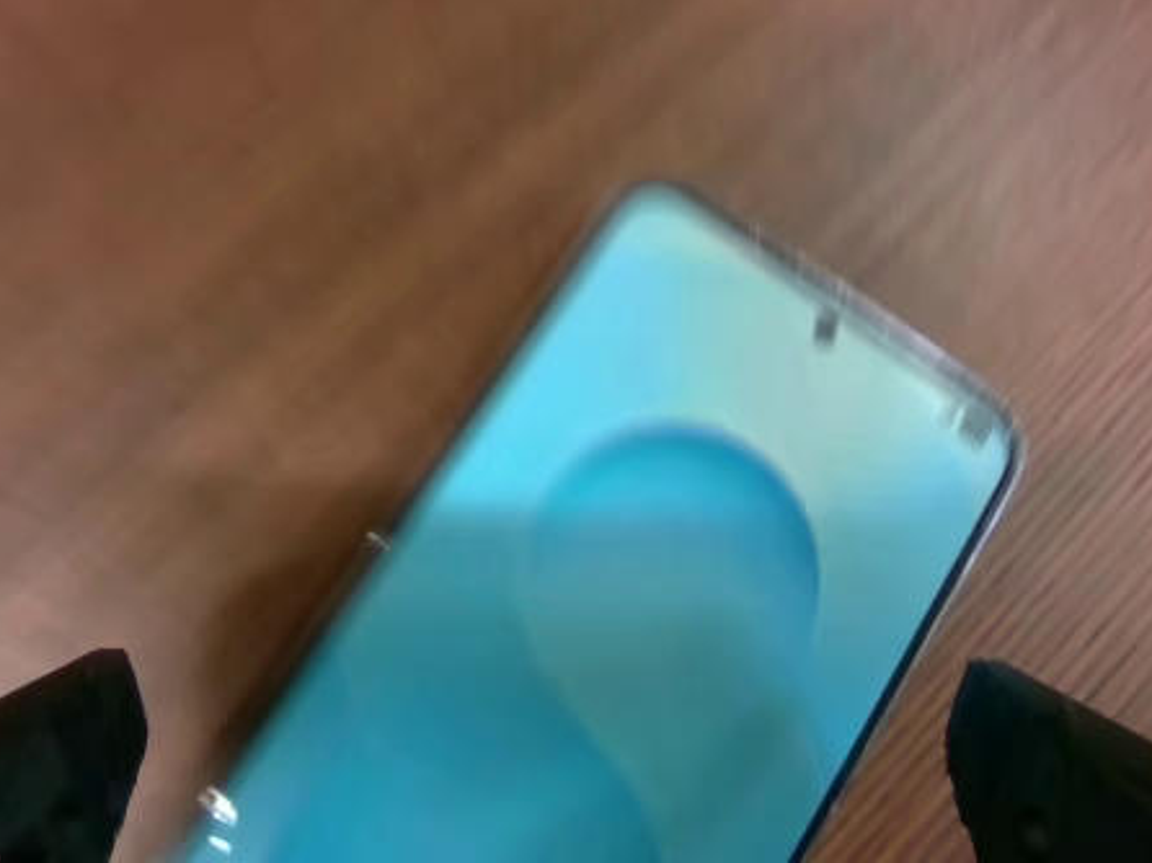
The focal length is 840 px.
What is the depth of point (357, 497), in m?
0.12
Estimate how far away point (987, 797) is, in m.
0.09
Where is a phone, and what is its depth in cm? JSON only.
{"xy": [600, 678], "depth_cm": 11.8}
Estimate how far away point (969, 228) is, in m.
0.13
